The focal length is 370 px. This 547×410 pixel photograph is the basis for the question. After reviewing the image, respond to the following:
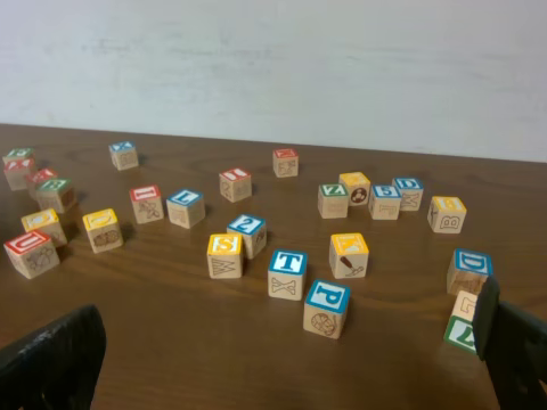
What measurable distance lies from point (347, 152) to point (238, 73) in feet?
0.688

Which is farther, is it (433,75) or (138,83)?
(138,83)

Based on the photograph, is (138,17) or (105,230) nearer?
(105,230)

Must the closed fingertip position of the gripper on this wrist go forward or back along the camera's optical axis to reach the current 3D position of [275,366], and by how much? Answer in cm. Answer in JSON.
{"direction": "forward", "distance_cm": 17.5}

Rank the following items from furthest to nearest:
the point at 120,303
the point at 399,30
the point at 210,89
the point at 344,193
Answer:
the point at 210,89
the point at 399,30
the point at 344,193
the point at 120,303

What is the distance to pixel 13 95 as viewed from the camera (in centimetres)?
67.3

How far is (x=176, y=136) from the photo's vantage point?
651mm

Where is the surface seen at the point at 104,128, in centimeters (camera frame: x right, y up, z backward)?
(-30.3, 13.8, -67.1)

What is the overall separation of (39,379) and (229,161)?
1.656 feet

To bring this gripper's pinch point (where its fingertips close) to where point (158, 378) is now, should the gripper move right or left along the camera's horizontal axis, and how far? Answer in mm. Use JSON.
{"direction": "left", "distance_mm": 84}

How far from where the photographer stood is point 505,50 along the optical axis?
490 mm

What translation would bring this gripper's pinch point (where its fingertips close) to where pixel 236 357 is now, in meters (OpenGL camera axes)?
(-0.031, -0.079, -0.182)

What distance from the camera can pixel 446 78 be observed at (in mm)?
522

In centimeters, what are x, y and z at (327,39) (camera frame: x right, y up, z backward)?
(7.8, 23.8, -52.6)

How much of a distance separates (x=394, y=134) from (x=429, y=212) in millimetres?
198

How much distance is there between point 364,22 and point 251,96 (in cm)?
19.9

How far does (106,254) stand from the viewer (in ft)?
1.243

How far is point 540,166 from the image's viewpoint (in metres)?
0.554

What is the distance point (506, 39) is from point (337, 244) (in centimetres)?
39.0

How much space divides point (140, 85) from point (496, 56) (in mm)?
541

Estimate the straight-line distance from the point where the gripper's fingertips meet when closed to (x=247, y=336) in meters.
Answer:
0.211

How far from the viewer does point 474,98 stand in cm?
52.9

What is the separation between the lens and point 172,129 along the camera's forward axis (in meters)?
0.647

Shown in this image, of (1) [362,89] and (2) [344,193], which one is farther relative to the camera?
(1) [362,89]

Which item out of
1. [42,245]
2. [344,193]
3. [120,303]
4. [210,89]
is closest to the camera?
[120,303]

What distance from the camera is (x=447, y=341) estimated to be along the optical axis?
0.287 metres

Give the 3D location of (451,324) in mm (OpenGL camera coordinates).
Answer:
(138, -92, -280)
